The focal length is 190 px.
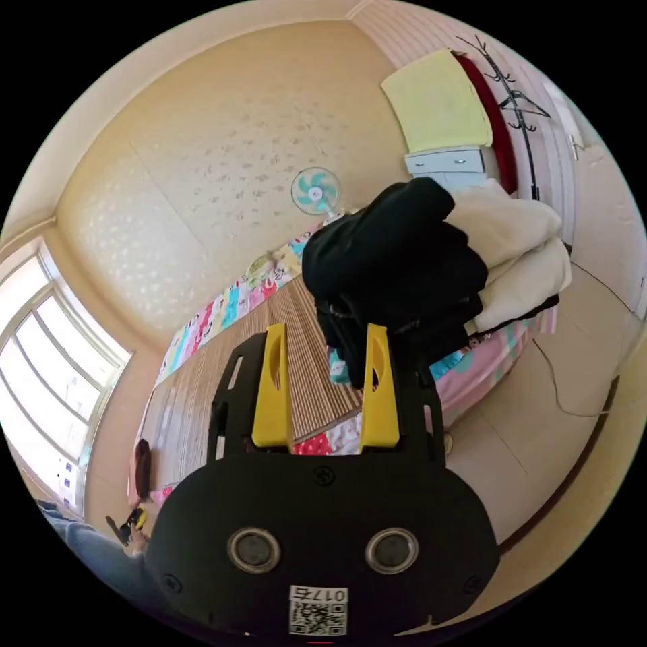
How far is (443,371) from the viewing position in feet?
0.887
